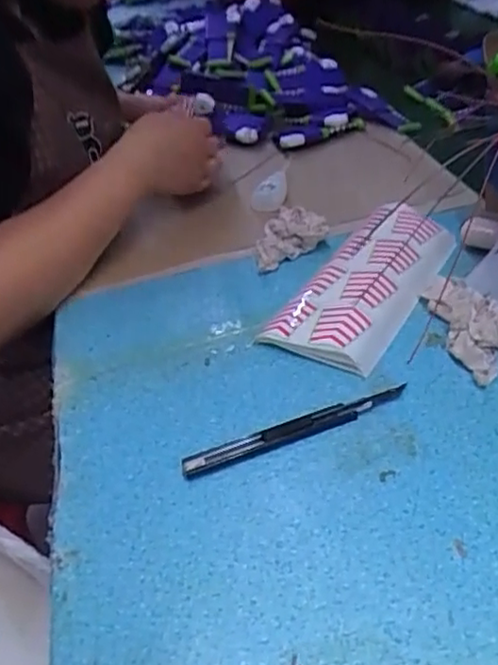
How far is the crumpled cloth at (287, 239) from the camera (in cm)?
63.6
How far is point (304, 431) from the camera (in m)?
0.451
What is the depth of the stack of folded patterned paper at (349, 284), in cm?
57.2
